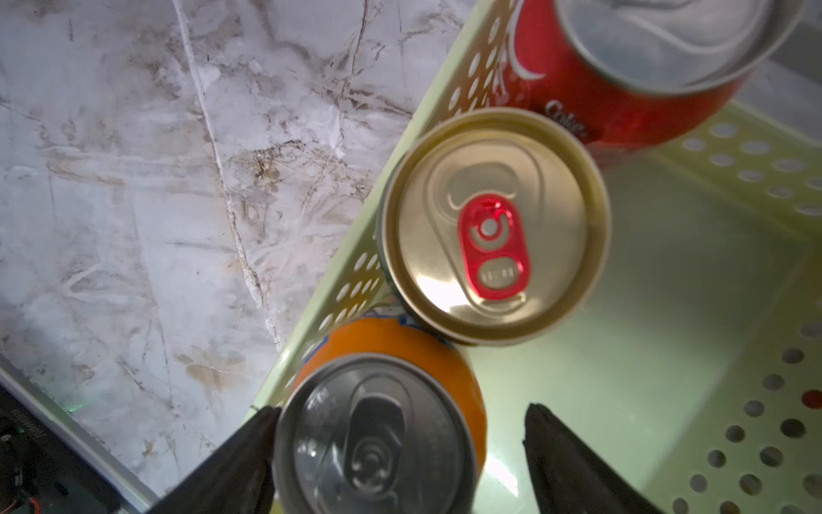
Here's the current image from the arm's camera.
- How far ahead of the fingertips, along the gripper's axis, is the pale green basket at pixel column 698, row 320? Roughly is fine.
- Approximately 7 cm
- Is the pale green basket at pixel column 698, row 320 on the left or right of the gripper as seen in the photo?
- Right
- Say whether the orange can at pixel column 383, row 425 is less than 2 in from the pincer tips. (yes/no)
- Yes
